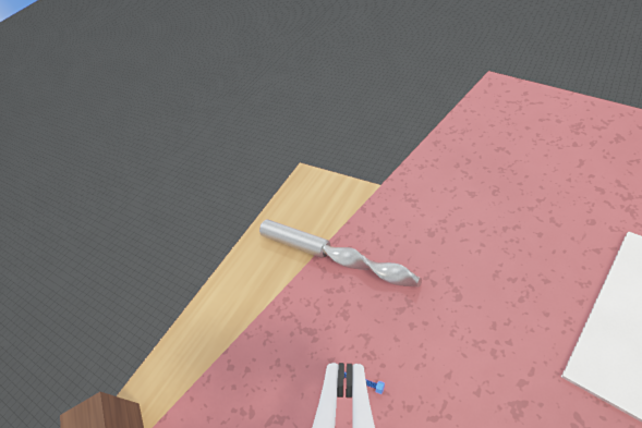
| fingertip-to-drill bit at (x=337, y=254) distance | 81 mm |
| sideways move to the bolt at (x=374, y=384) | right 13 mm |
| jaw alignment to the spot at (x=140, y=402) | left 108 mm; down 41 mm |
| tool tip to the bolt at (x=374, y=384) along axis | 27 mm |
